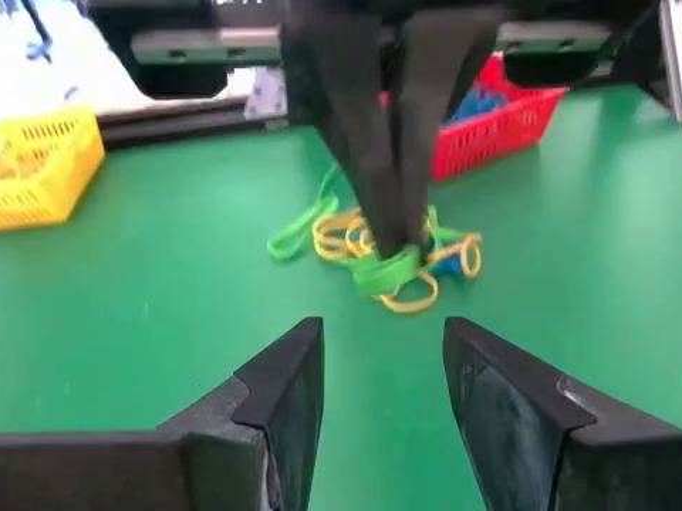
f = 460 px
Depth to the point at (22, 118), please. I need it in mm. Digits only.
506

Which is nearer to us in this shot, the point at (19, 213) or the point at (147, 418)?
point at (147, 418)

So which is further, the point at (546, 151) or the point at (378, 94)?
point at (546, 151)

